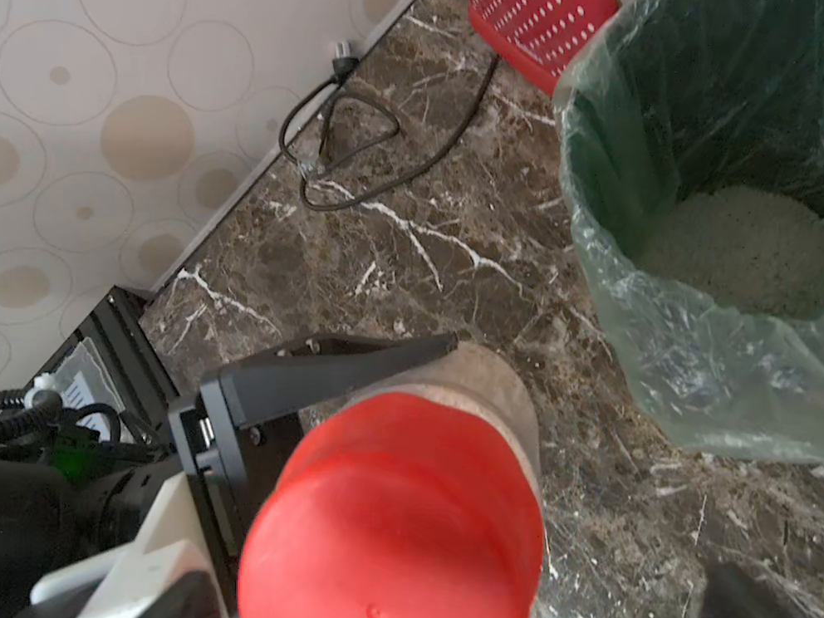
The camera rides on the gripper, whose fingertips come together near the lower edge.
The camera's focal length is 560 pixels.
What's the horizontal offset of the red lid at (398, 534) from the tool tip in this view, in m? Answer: 0.013 m to the left
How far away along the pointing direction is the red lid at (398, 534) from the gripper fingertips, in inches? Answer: approximately 0.7 in
